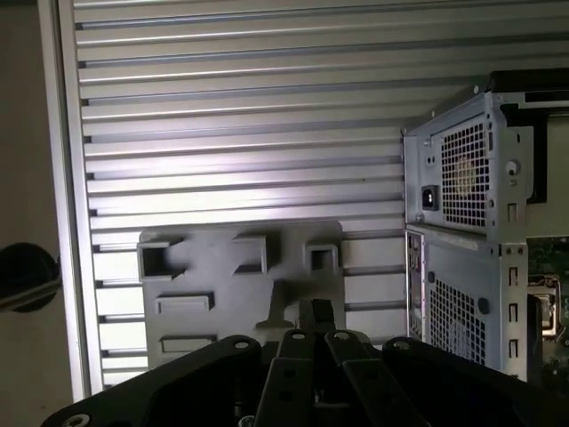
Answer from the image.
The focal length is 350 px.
Operator: What distance separates the surface at (349,326) from the surface at (555,355) in centimetres?
Robot: It's about 22.0 cm.
Operator: How far is the surface at (217,143) from me, looking through this camera in centimetres?
Robot: About 37.4 cm from the camera.
Operator: depth of the surface at (152,376)
Give it in centimetres.
Robot: I'd say 9.4 cm.
Operator: How much distance separates the camera from the surface at (349,326) in centimetres?
Robot: 38.2 cm.
Operator: What's the camera's distance to the surface at (555,355) in centimetres?
Robot: Approximately 37.1 cm.
Operator: What's the camera depth reading for the surface at (170,43) in centimetres?
Robot: That's 36.8 cm.
Operator: Give the depth of the surface at (64,34) relative to the camera. Give it in centimetres.
Robot: Roughly 37.0 cm from the viewpoint.
